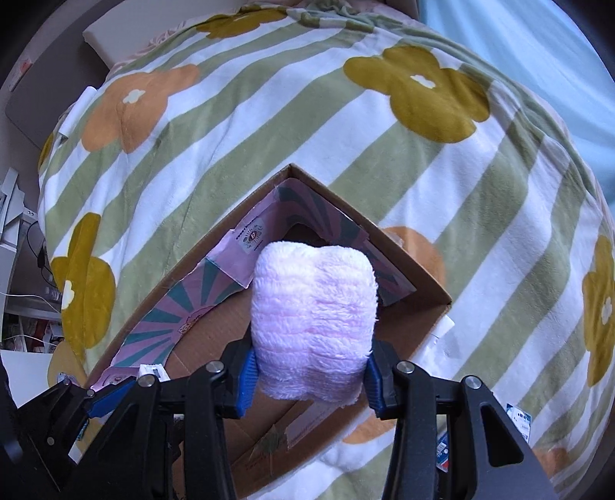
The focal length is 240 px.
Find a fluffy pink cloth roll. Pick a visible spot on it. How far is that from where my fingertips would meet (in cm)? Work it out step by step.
Where the fingertips would meet: at (309, 327), depth ≈ 12.9 cm
Fluffy pink cloth roll: at (314, 301), depth ≈ 8.7 cm
Ahead = object depth − fingertip depth = 8.7 − 12.9 = -4.2 cm
Right of the fingertips ≈ 0.2 cm
Down from the fingertips ≈ -2.2 cm
Straight-line distance = √(ahead² + right² + down²) = √((-4.2)² + 0.2² + (-2.2)²) = 4.7 cm
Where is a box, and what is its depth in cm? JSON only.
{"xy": [276, 436], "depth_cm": 17.2}
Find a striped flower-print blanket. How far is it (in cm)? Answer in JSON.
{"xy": [442, 150], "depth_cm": 24.7}
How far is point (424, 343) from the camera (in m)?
0.140
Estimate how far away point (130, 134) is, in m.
0.279
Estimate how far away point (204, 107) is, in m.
0.303
